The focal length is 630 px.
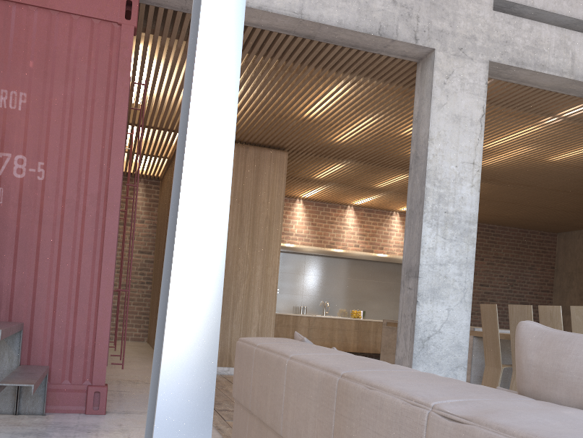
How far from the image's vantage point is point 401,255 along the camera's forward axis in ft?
45.5

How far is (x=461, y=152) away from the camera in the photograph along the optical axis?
5.50 m

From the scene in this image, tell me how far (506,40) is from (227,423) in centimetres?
408

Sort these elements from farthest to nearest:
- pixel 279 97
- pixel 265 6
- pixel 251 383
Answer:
pixel 279 97 > pixel 265 6 > pixel 251 383

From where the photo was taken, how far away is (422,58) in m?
5.74

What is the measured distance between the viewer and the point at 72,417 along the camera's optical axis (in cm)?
434

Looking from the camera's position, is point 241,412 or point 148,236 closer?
point 241,412

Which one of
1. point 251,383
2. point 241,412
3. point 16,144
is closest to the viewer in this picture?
point 251,383

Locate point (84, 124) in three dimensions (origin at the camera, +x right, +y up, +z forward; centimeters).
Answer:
(-151, 67, 478)

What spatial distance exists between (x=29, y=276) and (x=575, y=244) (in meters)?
13.0

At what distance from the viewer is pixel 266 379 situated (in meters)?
2.94

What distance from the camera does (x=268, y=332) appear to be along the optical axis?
8.82 metres

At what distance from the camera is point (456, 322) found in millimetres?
5309

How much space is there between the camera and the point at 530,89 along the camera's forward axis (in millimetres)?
6239

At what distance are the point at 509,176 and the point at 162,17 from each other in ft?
20.1

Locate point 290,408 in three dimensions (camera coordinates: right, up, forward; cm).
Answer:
(0, -77, 251)

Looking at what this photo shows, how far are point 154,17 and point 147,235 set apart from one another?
7.13 metres

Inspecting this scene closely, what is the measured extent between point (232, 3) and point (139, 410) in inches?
171

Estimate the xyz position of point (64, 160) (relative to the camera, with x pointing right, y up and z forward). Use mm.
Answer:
(-1635, 415, 4715)

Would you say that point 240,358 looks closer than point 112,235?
Yes

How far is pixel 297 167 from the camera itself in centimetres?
1052

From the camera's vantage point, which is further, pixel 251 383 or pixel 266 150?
pixel 266 150

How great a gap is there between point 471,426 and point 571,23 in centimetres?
573
